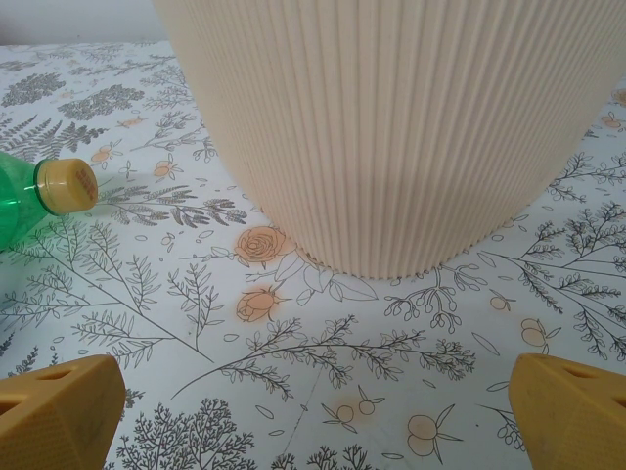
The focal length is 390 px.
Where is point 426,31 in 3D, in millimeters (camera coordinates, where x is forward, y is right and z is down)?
(94, 28, -50)

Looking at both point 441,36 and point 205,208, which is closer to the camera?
point 441,36

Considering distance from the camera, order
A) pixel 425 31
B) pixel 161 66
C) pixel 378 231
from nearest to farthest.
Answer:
pixel 425 31 → pixel 378 231 → pixel 161 66

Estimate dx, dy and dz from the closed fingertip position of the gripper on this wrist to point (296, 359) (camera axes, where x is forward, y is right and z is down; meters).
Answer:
(0.079, -0.008, 0.022)

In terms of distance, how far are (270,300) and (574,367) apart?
136 millimetres

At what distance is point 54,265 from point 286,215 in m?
0.142

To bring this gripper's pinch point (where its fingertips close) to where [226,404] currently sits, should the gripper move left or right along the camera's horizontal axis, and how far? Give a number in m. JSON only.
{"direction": "left", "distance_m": 0.038}

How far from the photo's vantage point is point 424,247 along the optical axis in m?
0.173

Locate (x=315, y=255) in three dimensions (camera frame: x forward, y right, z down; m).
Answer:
(0.199, 0.001, 0.011)

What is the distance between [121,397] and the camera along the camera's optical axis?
9.5 centimetres

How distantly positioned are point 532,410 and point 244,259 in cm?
15.5

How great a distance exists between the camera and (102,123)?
31.8 cm

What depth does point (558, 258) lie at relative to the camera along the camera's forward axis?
0.644 feet

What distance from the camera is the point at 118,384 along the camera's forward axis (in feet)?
0.308

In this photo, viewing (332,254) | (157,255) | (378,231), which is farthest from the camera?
(157,255)

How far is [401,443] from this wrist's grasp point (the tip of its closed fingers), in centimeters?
7.8

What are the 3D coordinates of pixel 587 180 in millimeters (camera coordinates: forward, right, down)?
(231, 165, -32)

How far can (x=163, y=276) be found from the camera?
0.209 metres

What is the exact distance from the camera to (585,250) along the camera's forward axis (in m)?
0.198

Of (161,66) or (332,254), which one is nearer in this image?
(332,254)

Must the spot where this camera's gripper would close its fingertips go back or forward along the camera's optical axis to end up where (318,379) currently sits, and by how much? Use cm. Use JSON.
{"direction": "forward", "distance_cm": 7.2}

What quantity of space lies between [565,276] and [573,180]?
76 millimetres

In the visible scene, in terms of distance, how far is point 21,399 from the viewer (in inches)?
2.79

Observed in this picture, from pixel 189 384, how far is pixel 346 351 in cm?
7.1

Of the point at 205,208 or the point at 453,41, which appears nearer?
the point at 453,41

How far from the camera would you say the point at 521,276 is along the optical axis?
191 mm

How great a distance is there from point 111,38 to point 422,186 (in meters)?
0.503
